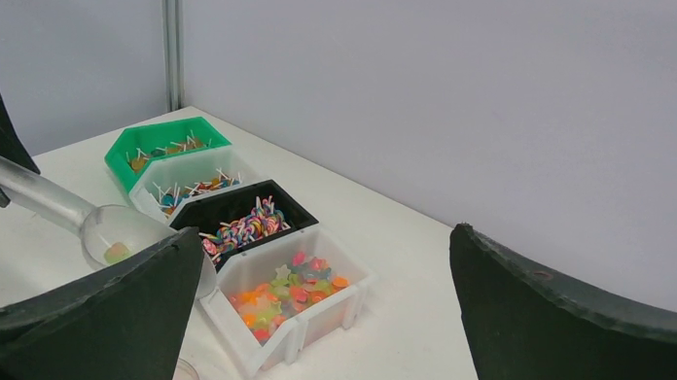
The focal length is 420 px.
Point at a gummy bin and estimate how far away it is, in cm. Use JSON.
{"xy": [249, 270], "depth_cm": 52.3}
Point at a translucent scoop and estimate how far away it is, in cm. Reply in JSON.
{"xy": [117, 231], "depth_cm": 33.4}
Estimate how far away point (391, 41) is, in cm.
68.9
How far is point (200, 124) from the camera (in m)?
0.794
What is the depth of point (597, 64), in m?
0.547
